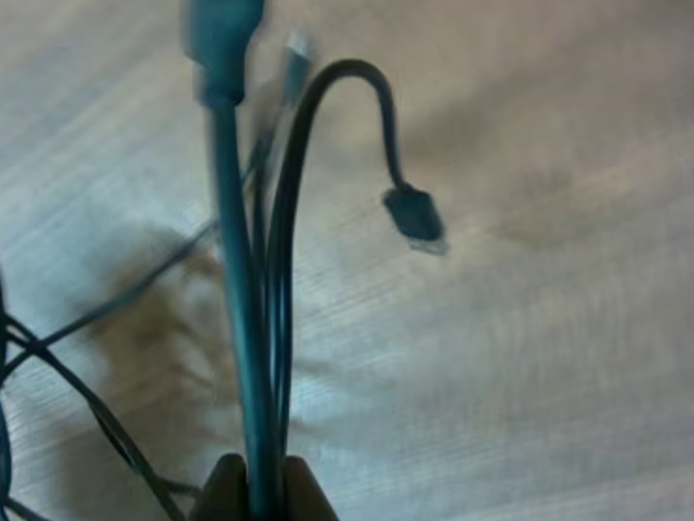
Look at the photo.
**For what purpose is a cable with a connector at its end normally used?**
Carrying power or data between devices

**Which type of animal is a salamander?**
An amphibian

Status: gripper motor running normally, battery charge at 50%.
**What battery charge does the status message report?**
50%

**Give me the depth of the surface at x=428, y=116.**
237 millimeters

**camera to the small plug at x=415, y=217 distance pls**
235 millimeters

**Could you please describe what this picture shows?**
The picture shows a slightly blurry view of several dark cables with connector ends, held by a dark gripper at the bottom edge over a light, streaked surface, with more cable looping at the left.

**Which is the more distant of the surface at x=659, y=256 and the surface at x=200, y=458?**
the surface at x=200, y=458

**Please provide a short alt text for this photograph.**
Dark cables with connectors are held above a pale, wood-like surface.

